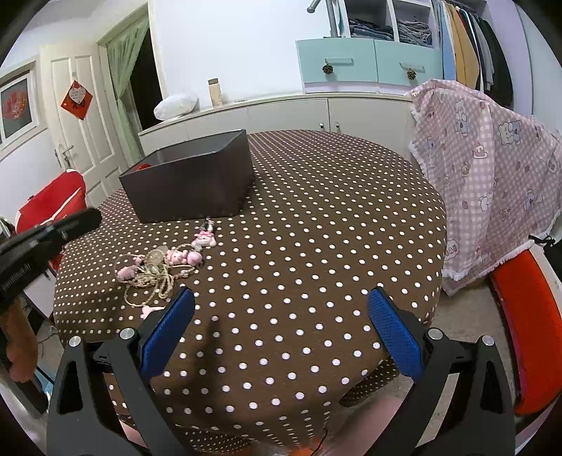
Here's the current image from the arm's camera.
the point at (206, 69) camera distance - 45.6 inches
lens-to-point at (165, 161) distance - 10.8 inches
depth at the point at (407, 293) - 4.5 inches
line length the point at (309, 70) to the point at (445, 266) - 39.5 inches
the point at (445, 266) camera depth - 23.0 inches
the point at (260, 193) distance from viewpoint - 9.5 inches
